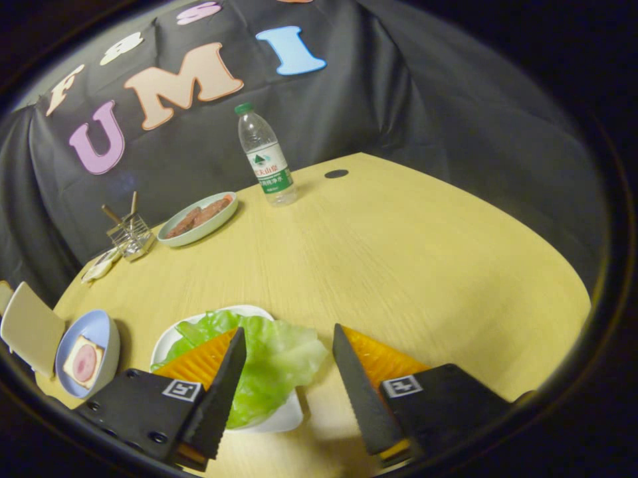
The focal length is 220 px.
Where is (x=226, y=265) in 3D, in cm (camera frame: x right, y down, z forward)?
(-12.7, 4.3, 28.2)

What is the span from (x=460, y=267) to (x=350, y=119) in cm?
65.2

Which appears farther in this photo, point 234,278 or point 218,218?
point 218,218

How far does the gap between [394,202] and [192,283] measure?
0.338m

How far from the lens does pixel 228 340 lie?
0.115 m

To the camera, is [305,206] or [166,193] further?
[166,193]

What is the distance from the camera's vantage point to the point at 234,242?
0.335m

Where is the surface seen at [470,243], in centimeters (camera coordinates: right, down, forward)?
(18.1, 0.3, 21.3)

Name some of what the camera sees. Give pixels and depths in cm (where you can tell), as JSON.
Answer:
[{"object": "wooden table", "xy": [393, 265], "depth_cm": 21.8}, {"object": "water bottle", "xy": [267, 156]}, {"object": "small dish", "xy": [100, 265]}, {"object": "beige toaster", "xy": [31, 325]}, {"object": "bread slice", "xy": [2, 295]}, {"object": "light blue plate", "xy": [98, 332]}]

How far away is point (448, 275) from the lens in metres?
0.187

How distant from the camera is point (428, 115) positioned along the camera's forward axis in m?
0.626

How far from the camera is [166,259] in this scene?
1.124ft

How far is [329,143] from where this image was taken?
2.148 feet

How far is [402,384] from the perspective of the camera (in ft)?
0.212

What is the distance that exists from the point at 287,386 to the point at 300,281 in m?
0.130

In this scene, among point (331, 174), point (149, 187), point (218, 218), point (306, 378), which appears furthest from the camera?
point (149, 187)

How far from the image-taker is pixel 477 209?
263mm

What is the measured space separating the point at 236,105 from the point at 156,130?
0.965 feet
